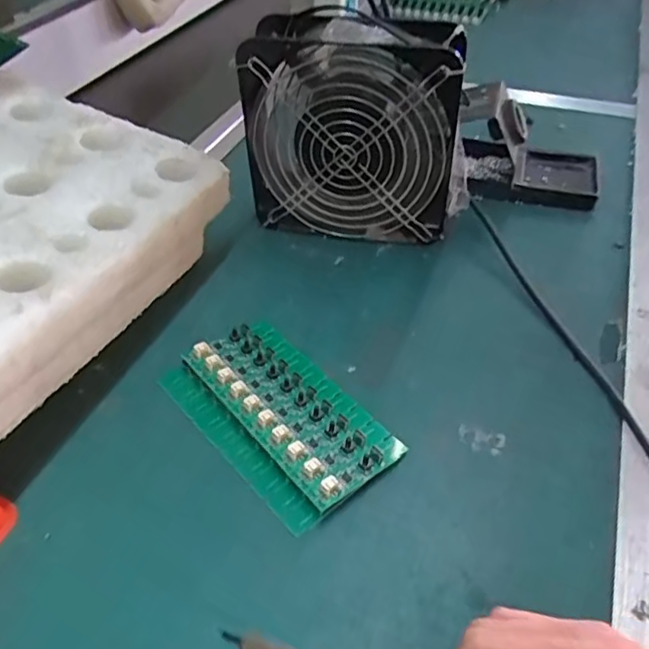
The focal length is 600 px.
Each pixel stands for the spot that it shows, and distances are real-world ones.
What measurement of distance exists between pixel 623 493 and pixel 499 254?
0.625ft

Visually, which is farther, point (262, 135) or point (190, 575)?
point (262, 135)

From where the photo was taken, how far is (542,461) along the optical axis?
1.076ft

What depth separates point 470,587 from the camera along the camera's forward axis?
0.279 metres

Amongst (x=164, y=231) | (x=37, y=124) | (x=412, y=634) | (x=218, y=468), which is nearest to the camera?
(x=412, y=634)

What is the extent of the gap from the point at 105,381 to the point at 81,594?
13.5 cm

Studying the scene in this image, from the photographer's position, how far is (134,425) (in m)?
0.350

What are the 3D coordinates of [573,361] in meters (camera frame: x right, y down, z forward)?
(0.158, 0.024, 0.378)

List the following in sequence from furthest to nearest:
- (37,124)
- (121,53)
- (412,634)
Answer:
(121,53), (37,124), (412,634)

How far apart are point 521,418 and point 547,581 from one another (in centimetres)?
9.7

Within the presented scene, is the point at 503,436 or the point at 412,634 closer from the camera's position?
the point at 412,634

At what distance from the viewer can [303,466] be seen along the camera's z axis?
0.314 m

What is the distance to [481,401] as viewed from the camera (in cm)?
35.7

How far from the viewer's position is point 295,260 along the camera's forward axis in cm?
45.7

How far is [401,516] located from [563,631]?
0.098 m

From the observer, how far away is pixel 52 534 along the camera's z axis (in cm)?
30.6

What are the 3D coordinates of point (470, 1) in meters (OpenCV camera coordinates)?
(0.209, -0.461, 0.847)

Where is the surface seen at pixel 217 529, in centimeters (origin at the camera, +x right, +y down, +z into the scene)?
(-5.4, 10.3, 30.1)

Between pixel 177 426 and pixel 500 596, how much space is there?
194mm

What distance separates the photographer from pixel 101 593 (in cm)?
28.2

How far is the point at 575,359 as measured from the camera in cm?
37.9

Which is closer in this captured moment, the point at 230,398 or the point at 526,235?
the point at 230,398

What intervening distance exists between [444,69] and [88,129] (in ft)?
0.807
